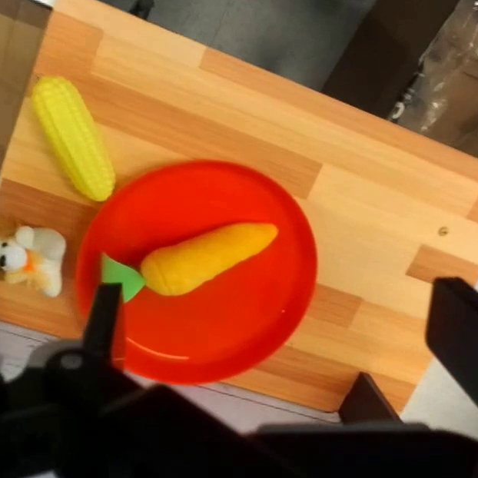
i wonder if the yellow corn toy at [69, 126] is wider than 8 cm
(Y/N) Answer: N
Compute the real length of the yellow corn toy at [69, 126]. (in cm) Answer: 9.2 cm
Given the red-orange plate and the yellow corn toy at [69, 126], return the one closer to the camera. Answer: The yellow corn toy
